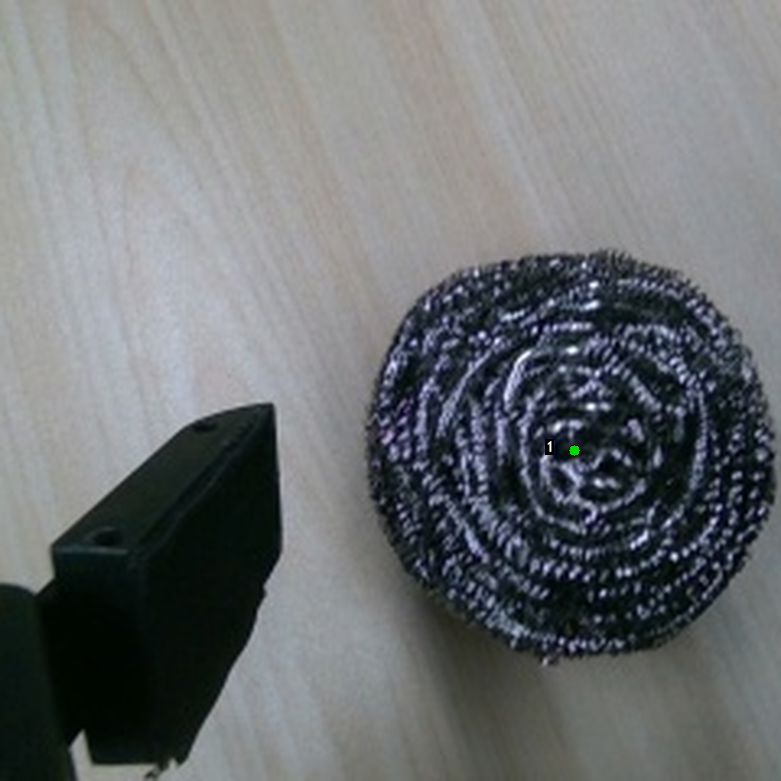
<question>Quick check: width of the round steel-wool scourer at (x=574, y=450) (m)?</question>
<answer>0.056m</answer>
